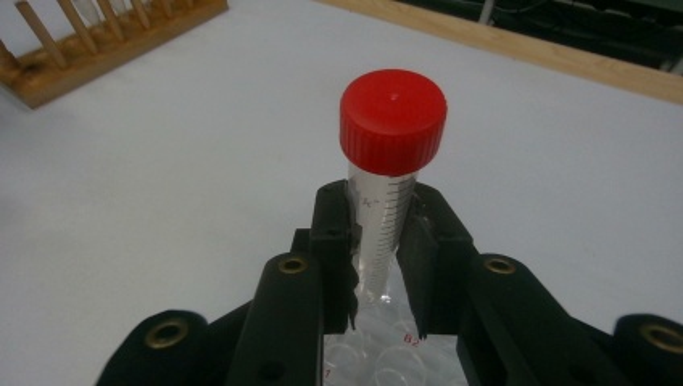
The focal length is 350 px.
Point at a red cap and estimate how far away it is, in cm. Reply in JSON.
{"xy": [392, 100], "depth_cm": 5.4}
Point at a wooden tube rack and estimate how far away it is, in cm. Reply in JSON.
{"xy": [41, 74], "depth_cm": 32.2}
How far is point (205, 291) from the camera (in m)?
0.213
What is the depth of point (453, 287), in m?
0.076
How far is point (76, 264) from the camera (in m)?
0.222
